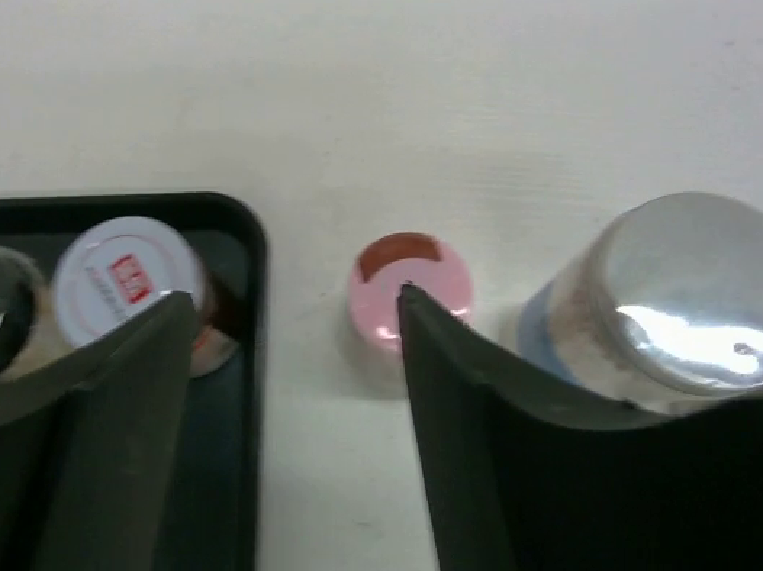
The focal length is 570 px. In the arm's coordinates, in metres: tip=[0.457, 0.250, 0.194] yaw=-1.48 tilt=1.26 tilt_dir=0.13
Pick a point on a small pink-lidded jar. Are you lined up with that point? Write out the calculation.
Small pink-lidded jar: pixel (443, 278)
Going straight down, the gripper lands at: (346, 382)
Gap right in the picture: about 0.044 m
Gap up in the picture: about 0.023 m
Picture right, in the arm's axes = (cos(yaw), sin(yaw)) = (cos(-1.48), sin(-1.48)) = (0.091, -0.996)
Picture up, in the arm's axes = (-sin(yaw), cos(yaw)) = (0.996, 0.091)
Move = gap right * picture right + gap up * picture up = 0.044 * (0.091, -0.996) + 0.023 * (0.996, 0.091) = (0.027, -0.042) m
New position = tip + move = (0.457, 0.250) + (0.027, -0.042) = (0.484, 0.208) m
Distance to move = sqrt(0.027^2 + (-0.042)^2) = 0.050 m
Lined up (within 0.02 m)? 0.050 >= 0.02, so no
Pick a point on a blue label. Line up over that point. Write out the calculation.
Blue label: pixel (546, 336)
Going straight down, the gripper lands at: (346, 382)
Gap right in the picture: about 0.083 m
Gap up in the picture: about 0.005 m
Picture right, in the arm's axes = (cos(yaw), sin(yaw)) = (cos(-1.48), sin(-1.48)) = (0.091, -0.996)
Picture up, in the arm's axes = (-sin(yaw), cos(yaw)) = (0.996, 0.091)
Move = gap right * picture right + gap up * picture up = 0.083 * (0.091, -0.996) + 0.005 * (0.996, 0.091) = (0.013, -0.082) m
New position = tip + move = (0.457, 0.250) + (0.013, -0.082) = (0.470, 0.168) m
Distance to move = sqrt(0.013^2 + (-0.082)^2) = 0.083 m
Lined up already (within 0.02 m)? 0.083 >= 0.02, so no
